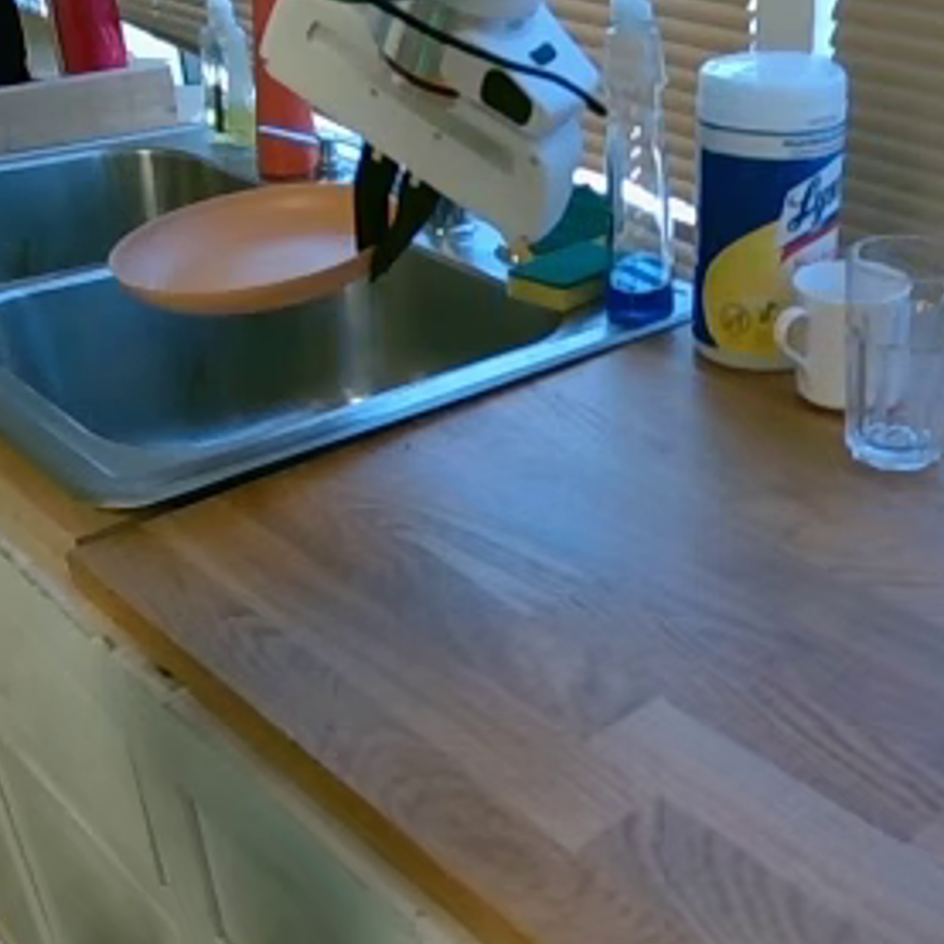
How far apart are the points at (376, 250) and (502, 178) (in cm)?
12.2
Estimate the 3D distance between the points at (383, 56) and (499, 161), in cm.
8.5
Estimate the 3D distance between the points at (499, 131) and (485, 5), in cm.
7.4
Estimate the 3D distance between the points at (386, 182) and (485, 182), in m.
0.076
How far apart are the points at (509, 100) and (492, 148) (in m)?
0.047
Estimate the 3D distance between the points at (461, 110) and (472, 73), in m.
0.044
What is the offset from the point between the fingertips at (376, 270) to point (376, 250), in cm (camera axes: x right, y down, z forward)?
0.5, -0.7, -2.5
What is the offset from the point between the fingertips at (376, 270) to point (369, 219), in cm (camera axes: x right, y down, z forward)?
0.4, -2.3, -3.7
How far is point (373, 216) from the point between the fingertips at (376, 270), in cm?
4.7
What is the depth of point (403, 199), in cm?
80.1
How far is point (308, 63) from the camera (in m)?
0.764
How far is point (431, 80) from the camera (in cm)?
72.2
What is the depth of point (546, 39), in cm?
71.5
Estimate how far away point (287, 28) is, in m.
0.756
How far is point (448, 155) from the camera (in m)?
0.760
